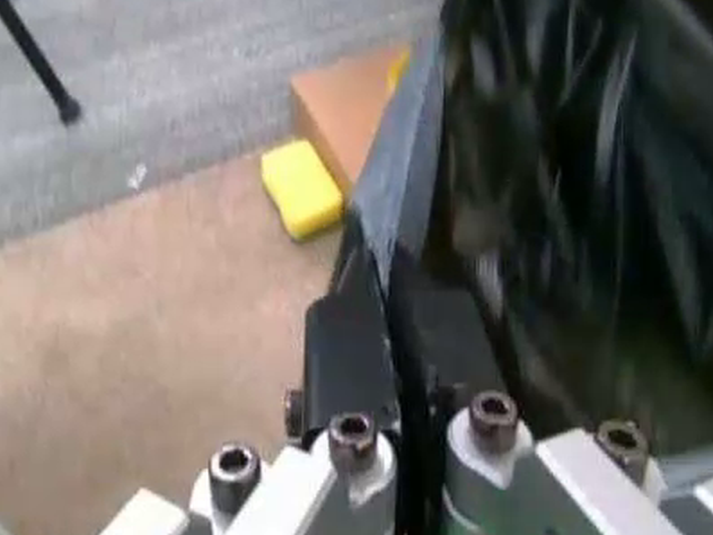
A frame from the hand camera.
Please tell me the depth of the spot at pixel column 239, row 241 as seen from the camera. Its depth is about 26.3 in.
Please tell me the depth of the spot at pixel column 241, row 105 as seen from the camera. Its depth is about 33.2 in.
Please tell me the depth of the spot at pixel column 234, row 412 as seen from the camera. Its depth is about 21.0 in.
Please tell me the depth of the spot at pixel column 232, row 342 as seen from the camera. Its depth is about 22.9 in.
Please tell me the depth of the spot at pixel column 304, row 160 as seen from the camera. Its depth is about 27.8 in.
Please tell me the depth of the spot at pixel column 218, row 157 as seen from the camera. Its depth is about 30.3 in.
